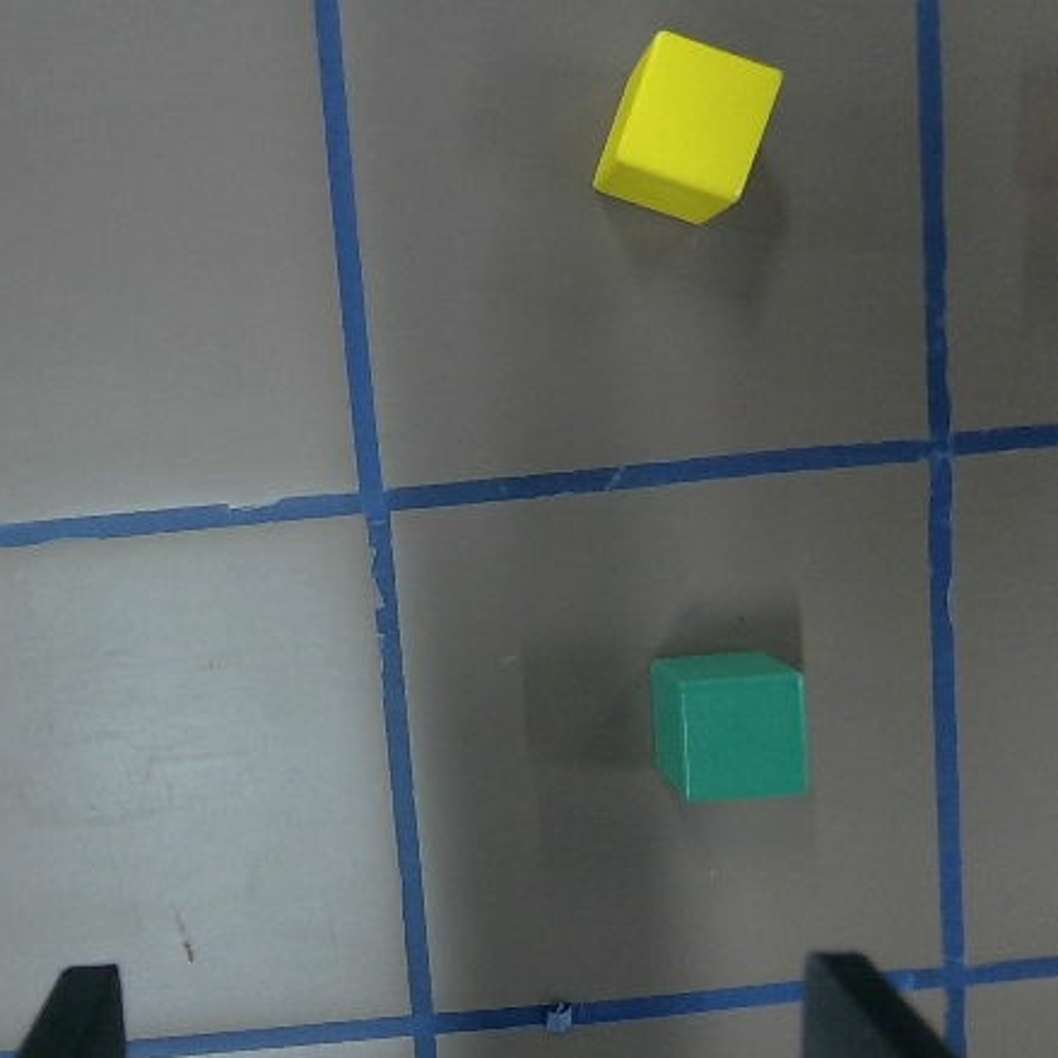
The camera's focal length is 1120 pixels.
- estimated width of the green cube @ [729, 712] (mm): 60
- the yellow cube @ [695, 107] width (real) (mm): 52
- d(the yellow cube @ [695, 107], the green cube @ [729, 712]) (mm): 228
